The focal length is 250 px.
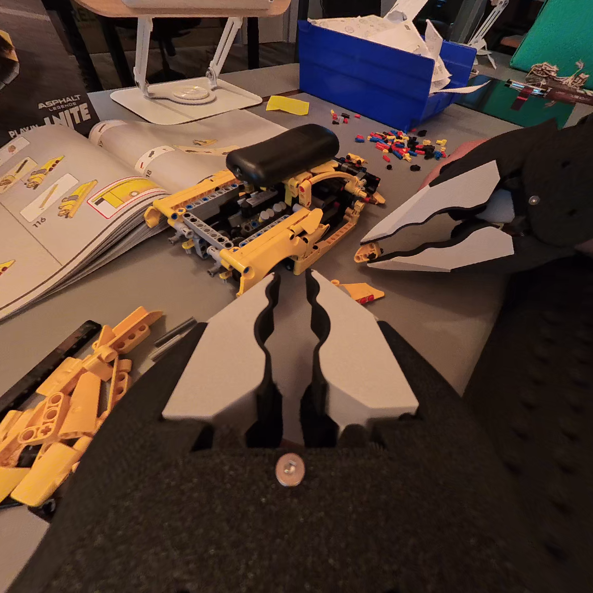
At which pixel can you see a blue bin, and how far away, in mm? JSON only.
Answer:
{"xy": [369, 73], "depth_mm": 440}

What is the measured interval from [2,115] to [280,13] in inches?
15.90

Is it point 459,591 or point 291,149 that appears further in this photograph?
point 291,149

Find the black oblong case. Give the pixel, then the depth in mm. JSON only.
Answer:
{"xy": [282, 154], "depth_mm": 188}

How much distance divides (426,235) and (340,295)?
0.23 metres

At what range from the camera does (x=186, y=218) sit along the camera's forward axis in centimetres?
19.4

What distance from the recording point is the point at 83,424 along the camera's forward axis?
0.13 metres

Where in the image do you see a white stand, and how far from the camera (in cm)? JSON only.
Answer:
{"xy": [182, 93], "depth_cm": 43.7}

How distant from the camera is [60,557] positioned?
42mm

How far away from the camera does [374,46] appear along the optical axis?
0.41 meters

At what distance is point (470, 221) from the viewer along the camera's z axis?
0.708 ft

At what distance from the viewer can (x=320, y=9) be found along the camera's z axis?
3978 millimetres

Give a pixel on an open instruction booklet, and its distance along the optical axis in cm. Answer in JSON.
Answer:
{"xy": [73, 205], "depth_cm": 21.6}

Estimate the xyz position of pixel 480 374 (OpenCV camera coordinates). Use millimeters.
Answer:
(131, 56, 177)

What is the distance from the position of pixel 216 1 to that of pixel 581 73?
1.22 meters

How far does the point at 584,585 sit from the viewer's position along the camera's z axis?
0.362ft

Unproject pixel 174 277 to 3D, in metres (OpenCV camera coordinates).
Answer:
(-0.104, -0.016, 0.214)

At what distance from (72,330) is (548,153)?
336 millimetres

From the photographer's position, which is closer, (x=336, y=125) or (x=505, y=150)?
(x=505, y=150)

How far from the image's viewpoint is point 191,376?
0.07m
